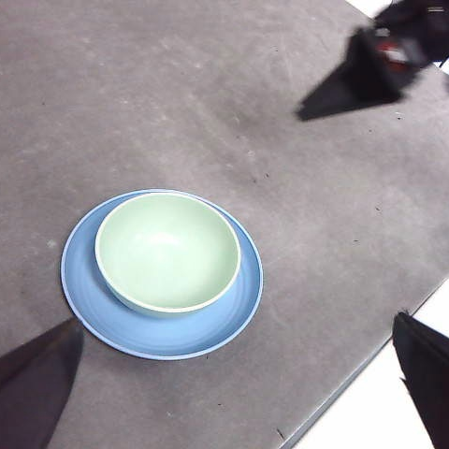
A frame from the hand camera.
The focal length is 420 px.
The left/right displacement of the plate seen at (x=154, y=333) relative to the tool tip is 8.1cm to the left.
The left/right displacement of the bowl seen at (x=167, y=251) relative to the tool tip is 7.8cm to the left.
Only counting the approach direction, the plate seen at (x=154, y=333) is forward of the fingertip plane by 23.3cm.
The forward offset of the bowl seen at (x=167, y=251) from the gripper's fingertips along the gripper's pointing direction is 31.0cm.
